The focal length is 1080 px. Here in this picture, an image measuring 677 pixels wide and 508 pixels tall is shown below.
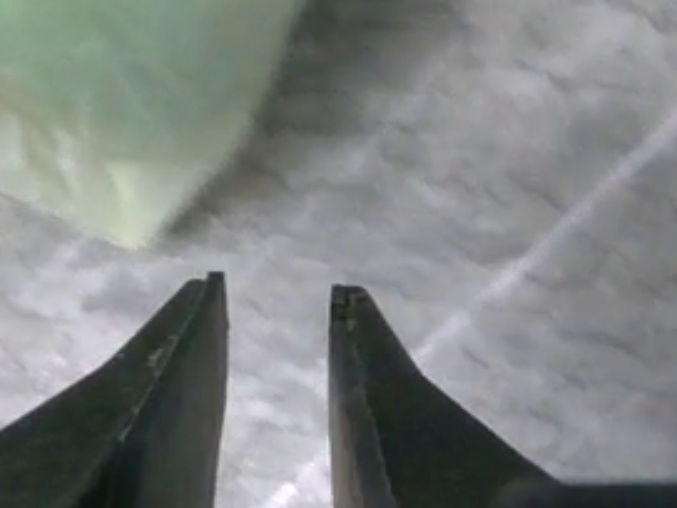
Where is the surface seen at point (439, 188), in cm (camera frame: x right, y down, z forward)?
(2.1, -1.4, 22.7)

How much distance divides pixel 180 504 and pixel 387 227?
5.33 inches

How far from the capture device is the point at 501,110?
0.729 feet

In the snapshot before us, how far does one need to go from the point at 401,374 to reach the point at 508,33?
0.13 metres

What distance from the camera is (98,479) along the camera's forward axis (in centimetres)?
8.1

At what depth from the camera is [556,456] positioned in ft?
0.73

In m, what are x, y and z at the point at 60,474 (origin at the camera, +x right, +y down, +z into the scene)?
(-0.021, 0.016, 0.082)

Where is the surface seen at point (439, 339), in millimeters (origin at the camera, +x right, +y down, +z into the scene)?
(21, 18, 228)

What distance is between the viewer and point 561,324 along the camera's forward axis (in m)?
0.22

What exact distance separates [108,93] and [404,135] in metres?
0.06

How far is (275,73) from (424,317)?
0.206 feet

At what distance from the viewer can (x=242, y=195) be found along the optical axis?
0.24 metres

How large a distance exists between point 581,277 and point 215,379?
4.15 inches

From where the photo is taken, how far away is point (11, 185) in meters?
0.23

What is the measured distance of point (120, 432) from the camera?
91 millimetres

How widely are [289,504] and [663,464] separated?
0.08 m

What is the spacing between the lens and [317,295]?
0.778 feet

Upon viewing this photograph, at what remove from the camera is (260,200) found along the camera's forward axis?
24.0 centimetres
